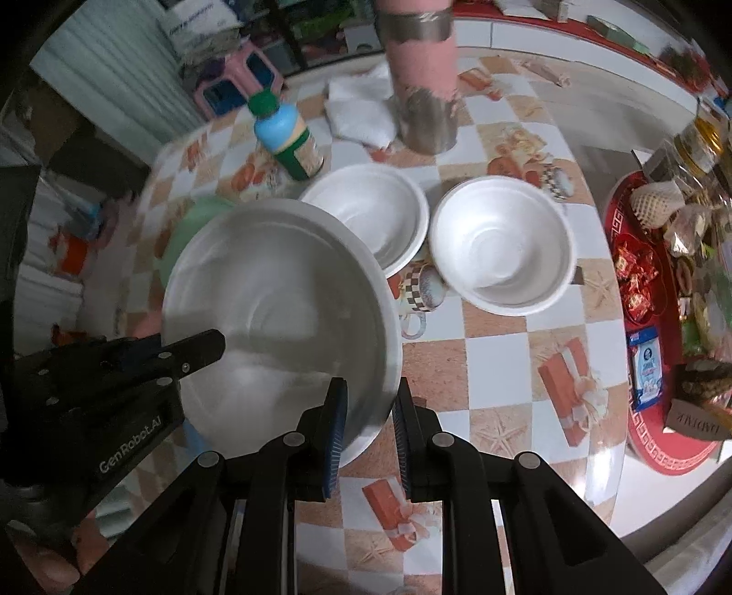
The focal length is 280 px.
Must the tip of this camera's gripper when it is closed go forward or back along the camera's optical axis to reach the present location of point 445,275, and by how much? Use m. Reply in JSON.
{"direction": "forward", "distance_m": 0.083}

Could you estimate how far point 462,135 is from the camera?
0.280 meters

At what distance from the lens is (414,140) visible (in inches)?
10.63

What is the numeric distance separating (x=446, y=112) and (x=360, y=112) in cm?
11.1

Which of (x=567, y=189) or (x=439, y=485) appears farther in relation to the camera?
(x=567, y=189)

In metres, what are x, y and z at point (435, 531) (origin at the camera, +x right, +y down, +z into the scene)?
(0.065, 0.215, 0.211)

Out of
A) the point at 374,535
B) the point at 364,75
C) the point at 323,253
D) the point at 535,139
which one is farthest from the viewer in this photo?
the point at 364,75

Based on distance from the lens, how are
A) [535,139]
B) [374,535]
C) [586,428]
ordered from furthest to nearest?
[535,139] > [374,535] > [586,428]

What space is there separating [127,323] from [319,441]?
46.3 centimetres

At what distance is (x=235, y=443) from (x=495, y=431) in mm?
210

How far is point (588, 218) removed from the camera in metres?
0.224

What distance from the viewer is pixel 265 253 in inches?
5.17

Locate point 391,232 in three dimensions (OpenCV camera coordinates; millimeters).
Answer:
(23, -80, 274)

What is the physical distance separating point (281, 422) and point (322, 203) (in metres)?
0.212

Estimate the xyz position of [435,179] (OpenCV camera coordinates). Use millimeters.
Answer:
(73, -145, 277)

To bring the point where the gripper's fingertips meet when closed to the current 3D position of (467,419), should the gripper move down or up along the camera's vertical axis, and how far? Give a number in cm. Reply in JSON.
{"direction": "down", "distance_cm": 5.9}

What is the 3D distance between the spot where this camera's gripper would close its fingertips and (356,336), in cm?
2.8

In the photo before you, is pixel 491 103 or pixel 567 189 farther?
pixel 491 103

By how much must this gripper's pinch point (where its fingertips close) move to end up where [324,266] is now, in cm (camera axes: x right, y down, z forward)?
(-2.2, -5.8, 0.1)

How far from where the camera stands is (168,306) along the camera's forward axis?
119mm

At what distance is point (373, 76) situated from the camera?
0.302 meters

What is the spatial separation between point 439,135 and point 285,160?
0.555ft

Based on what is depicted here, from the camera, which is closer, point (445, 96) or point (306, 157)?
point (445, 96)

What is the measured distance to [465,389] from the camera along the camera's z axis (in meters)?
0.234

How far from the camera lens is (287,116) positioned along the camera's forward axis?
0.723ft

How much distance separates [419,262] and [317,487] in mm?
229

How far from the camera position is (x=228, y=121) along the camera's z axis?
380 mm
